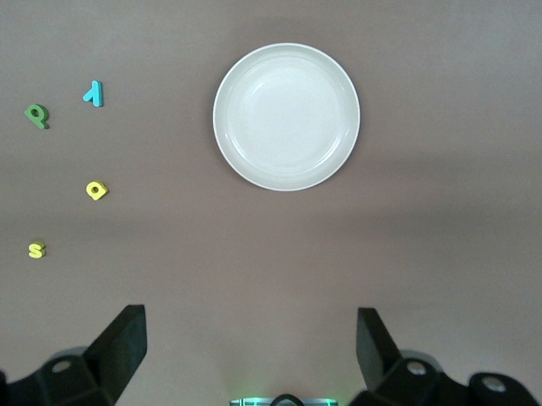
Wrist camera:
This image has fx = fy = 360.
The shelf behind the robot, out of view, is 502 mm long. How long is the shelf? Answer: 502 mm
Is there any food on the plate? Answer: No, the plate is empty.
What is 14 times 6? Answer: 14 times 6 is 84.
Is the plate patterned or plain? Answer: Plain, with no pattern
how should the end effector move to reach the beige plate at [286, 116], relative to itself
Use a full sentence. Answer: The arm brings its fingertips to the beige plate at [286, 116] by translating the gripper 26 mm to the right, 114 mm up and 357 mm forward.
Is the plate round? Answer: Yes, it's round
